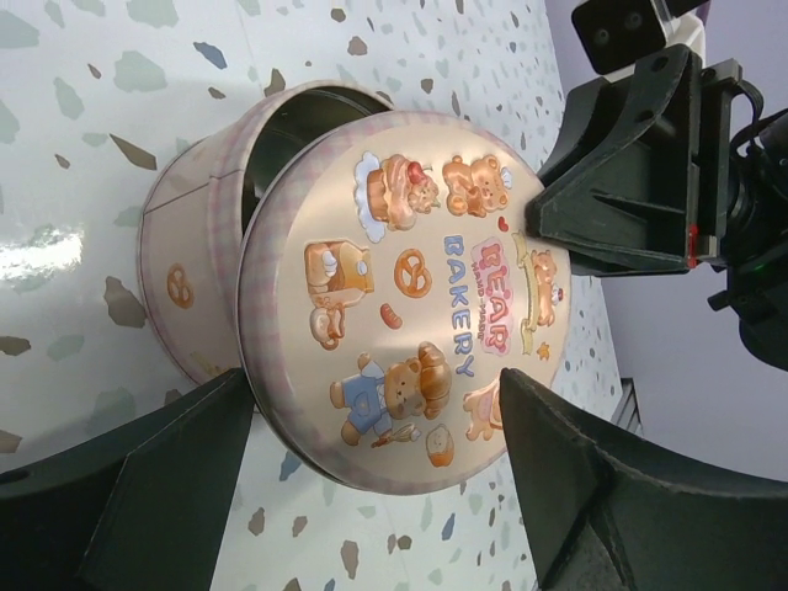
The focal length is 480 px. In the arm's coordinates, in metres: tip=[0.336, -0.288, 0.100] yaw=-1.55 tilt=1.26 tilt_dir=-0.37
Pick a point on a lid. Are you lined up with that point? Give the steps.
Lid: pixel (406, 296)
Spot straight below the gripper: (375, 378)
Error right in the image ≈ 0.004 m
Error up in the image ≈ 0.026 m
Image right, in the arm's axes = (cos(yaw), sin(yaw)) = (cos(-1.55), sin(-1.55)) = (0.021, -1.000)
Image up, in the arm's axes = (-sin(yaw), cos(yaw)) = (1.000, 0.021)
Move = error right × image right + error up × image up = 0.004 × (0.021, -1.000) + 0.026 × (1.000, 0.021) = (0.026, -0.003) m
Target = tip + move = (0.336, -0.288) + (0.026, -0.003) = (0.362, -0.291) m
Length of the move = √(0.026² + (-0.003)²) = 0.026 m
Lined up (within 0.02 m)? 0.026 ≥ 0.02, so no
